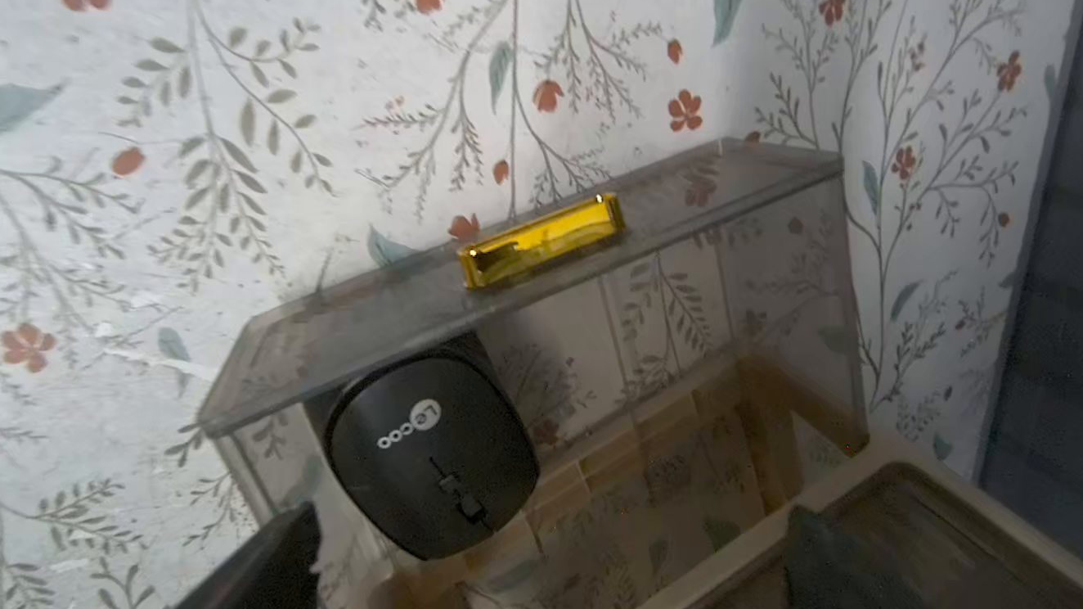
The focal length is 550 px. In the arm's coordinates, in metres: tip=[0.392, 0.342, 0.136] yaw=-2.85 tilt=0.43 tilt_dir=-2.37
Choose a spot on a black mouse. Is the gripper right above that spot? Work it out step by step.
Black mouse: at (432, 458)
Spot straight below the gripper: (437, 285)
Offset right in the image ≈ -0.011 m
Offset up in the image ≈ -0.037 m
Image right, in the arm's axes = (cos(yaw), sin(yaw)) = (cos(-2.85), sin(-2.85)) = (-0.958, -0.287)
Image up, in the arm's axes = (-sin(yaw), cos(yaw)) = (0.287, -0.958)
Move = offset right · image right + offset up · image up = -0.011 · (-0.958, -0.287) + (-0.037) · (0.287, -0.958) = (0.000, 0.039) m
Target = tip + move = (0.392, 0.342) + (0.000, 0.039) = (0.392, 0.381) m
Distance to move = √(0.000² + 0.039²) = 0.039 m
Lined up (within 0.02 m)? 0.039 ≥ 0.02, so no
